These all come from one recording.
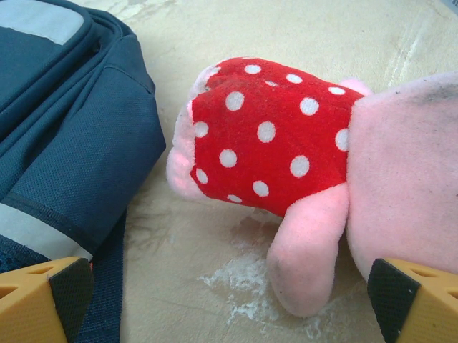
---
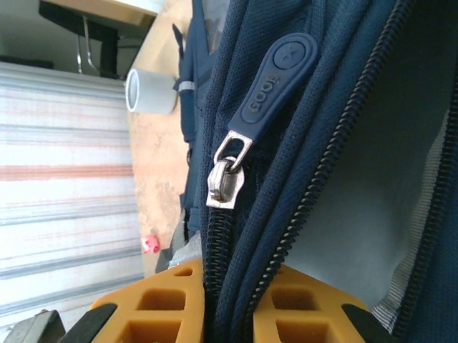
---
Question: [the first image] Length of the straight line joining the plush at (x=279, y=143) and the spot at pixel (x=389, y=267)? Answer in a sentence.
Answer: It's about 5.7 centimeters.

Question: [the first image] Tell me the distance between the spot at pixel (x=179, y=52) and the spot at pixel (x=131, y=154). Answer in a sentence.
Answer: They're about 16.9 centimeters apart.

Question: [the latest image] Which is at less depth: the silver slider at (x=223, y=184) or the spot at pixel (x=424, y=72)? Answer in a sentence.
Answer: The silver slider at (x=223, y=184) is closer to the camera.

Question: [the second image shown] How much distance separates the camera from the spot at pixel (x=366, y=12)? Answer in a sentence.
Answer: It's about 6.3 centimeters away.

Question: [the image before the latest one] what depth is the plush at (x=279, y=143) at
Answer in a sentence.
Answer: It's 11.4 centimeters away.

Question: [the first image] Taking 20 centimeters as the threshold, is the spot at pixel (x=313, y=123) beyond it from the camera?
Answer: No.

